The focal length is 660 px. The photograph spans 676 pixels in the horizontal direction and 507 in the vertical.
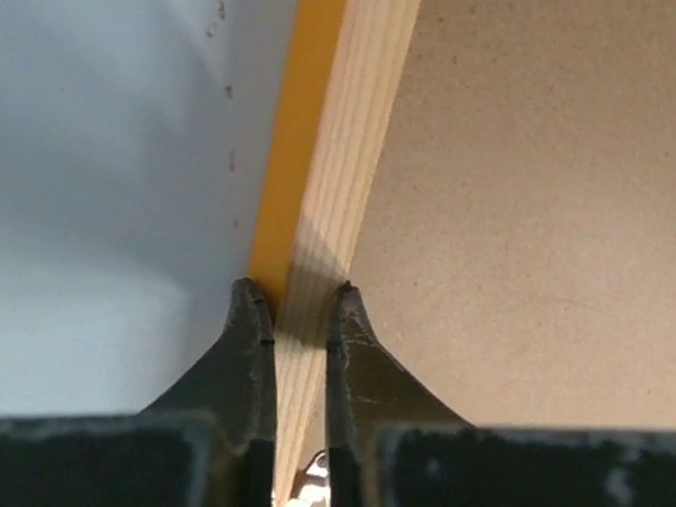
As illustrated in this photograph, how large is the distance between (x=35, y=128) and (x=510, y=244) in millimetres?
121

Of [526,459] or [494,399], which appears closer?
[526,459]

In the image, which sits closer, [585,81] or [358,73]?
[358,73]

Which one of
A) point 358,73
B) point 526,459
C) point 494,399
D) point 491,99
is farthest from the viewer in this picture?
point 494,399

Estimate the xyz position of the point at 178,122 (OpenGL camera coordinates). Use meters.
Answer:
(-0.031, 0.026, -0.126)

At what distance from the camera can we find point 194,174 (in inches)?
5.23

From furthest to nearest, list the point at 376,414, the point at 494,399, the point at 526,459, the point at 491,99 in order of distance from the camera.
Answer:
the point at 494,399 > the point at 491,99 > the point at 376,414 > the point at 526,459

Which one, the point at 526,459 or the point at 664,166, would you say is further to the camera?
the point at 664,166

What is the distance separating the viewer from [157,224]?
13.5 centimetres

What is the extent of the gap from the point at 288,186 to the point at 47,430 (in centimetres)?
10.2

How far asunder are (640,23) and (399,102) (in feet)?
0.223

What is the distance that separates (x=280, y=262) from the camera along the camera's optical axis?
0.137m

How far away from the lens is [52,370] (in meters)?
0.142

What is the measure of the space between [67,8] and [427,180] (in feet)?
0.276

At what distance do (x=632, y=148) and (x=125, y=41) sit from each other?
0.137m

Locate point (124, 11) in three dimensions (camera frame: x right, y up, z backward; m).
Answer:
(-0.037, 0.042, -0.111)

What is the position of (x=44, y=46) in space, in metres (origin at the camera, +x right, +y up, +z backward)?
(-0.050, 0.035, -0.108)

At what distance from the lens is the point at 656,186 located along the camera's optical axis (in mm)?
195

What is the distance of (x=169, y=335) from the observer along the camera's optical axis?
0.151 meters

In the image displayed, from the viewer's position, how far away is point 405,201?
0.153 meters

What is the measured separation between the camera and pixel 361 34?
116mm

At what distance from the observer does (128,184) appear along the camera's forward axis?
128 millimetres
